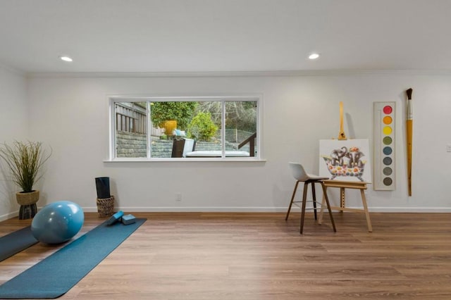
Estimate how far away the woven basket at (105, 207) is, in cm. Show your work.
Edge pixels: (105, 198), (105, 217)
Actual span ≈ 30.0 cm
Span in the image = 217 - 198 = 19 px
Focal length ≈ 210 px
Depth = focal length * actual span / span in the image = 210 * 30.0 / 19 = 331.6 cm
